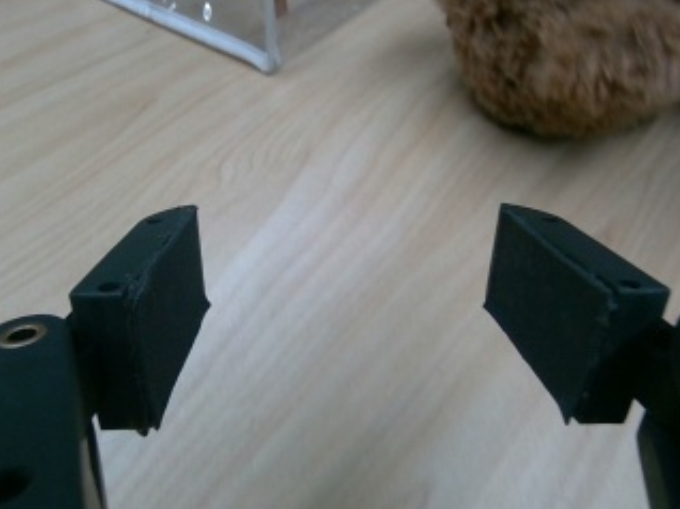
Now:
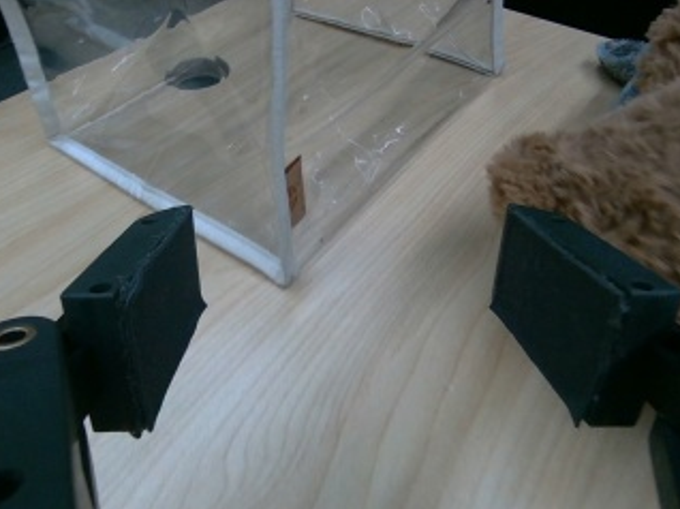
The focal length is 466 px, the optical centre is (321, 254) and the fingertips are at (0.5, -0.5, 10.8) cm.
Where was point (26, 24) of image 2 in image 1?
out of view
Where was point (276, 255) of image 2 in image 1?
[264, 51]
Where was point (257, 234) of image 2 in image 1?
[251, 38]
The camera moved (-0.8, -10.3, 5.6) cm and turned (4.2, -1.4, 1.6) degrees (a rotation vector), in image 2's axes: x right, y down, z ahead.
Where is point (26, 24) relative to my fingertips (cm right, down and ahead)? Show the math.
Match in image 1: out of view, so can't triangulate
Depth by eye: about 26.5 cm
Right of the camera: about -17.0 cm
Down from the camera: about -13.3 cm
From the fingertips = (right, down, depth) - fingertips = (-17.0, -13.3, 26.5) - (0.5, -0.5, 10.8) = (-17.5, -12.8, 15.7) cm
Between the fingers? no
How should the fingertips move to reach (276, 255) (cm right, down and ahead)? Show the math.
Match in image 1: (264, 51)
Lens distortion: small
With the camera's turn undone = (264, 51) rotated by (-4.2, 1.4, -1.6) degrees = (272, 92)
Parallax in y = 92 - 255 = -163 px
Pixels from centre = 92 - 254 = -162 px
Depth = (focal length * move down - pixels from centre * move ahead) / parallax = (466 * (-10.3) - (-162) * 5.6) / (-163) = (-4799.8 - (-907.2)) / (-163) = -3892.6 / (-163) = 23.9 cm
Right of the camera = (x - centre x) * depth / focal length = (276 - 321) * 23.9 / 466 = -2.3 cm
Down from the camera = (y - centre y) * depth / focal length = (255 - 254) * 23.9 / 466 = 0.1 cm
From the fingertips = (right, down, depth) - fingertips = (-2.3, 0.1, 23.9) - (0.5, -0.5, 10.8) = (-2.8, 0.6, 13.1) cm
Between the fingers? no
